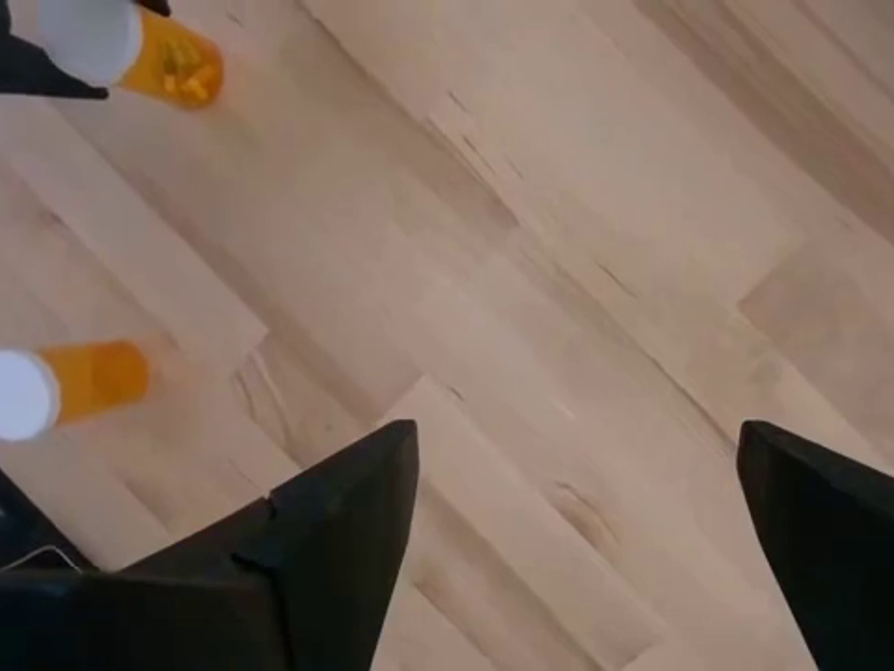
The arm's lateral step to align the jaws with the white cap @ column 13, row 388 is 25.8 cm to the left.
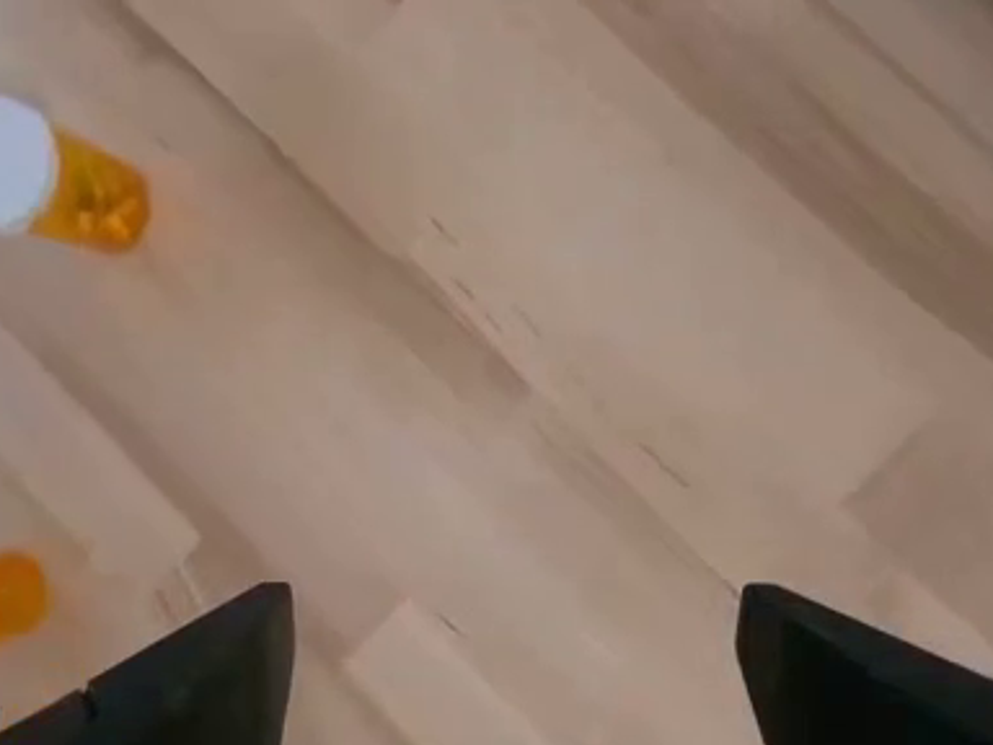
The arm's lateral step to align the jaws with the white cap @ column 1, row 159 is 16.6 cm to the left.
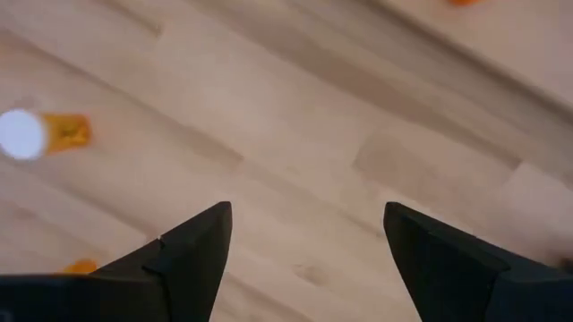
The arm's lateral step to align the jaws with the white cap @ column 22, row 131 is 25.0 cm to the left.
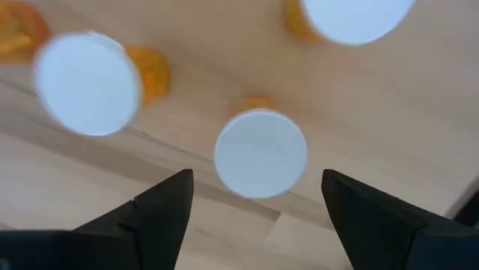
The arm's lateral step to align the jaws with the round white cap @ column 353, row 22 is 3.7 cm to the right.
